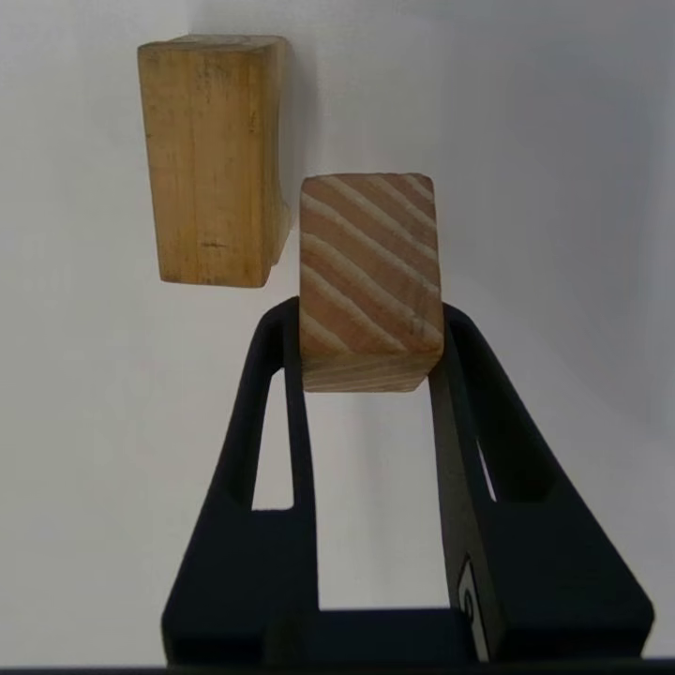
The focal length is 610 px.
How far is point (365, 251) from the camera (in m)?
0.112
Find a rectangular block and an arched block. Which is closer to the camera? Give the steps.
Rectangular block: pixel (371, 276), depth ~ 11.0 cm
Arched block: pixel (207, 159), depth ~ 14.5 cm
Depths: 11.0 < 14.5
Answer: rectangular block
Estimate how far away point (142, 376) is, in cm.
24.3
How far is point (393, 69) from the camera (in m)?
0.172
